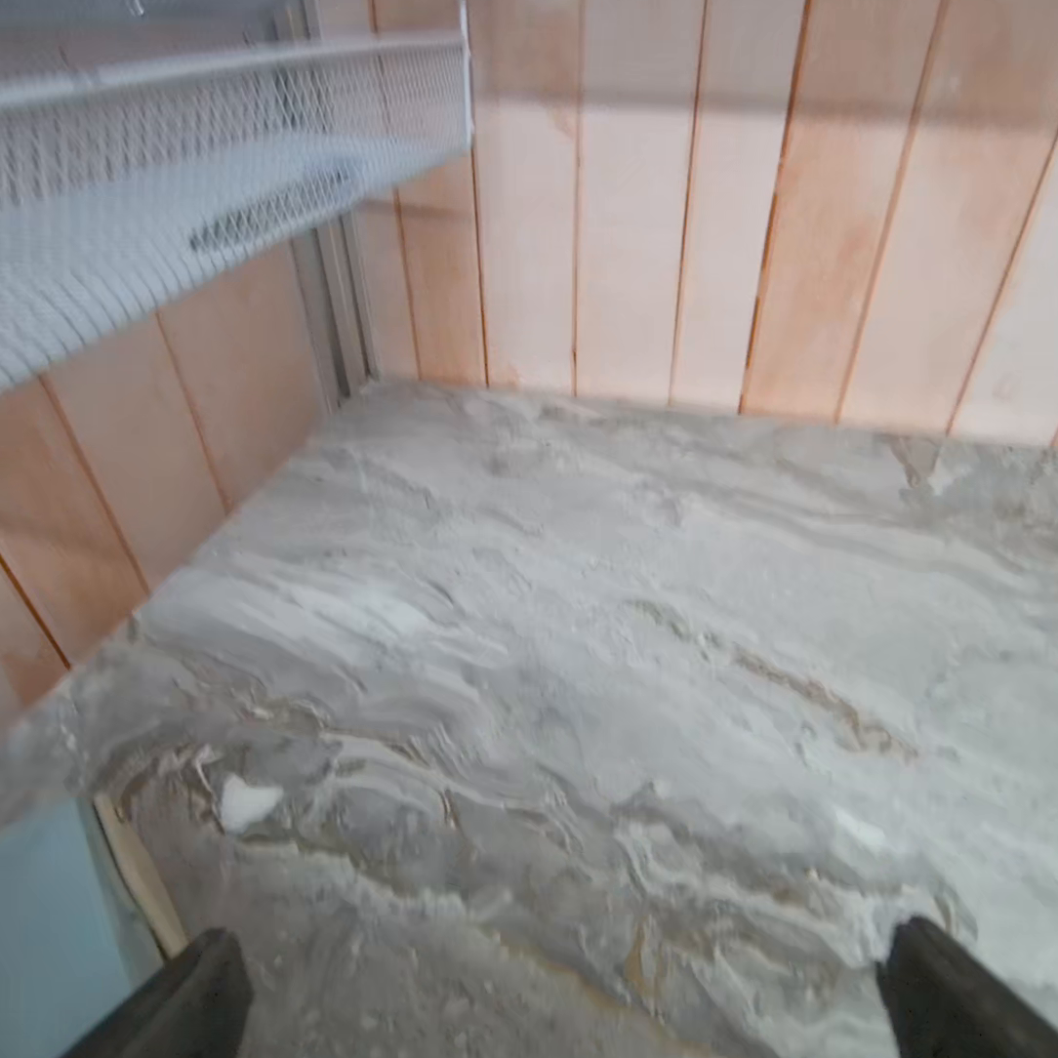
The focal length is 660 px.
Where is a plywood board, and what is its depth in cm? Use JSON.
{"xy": [1018, 28], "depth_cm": 31.4}
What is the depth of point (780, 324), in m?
0.408
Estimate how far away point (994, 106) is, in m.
0.331
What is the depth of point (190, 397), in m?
0.373
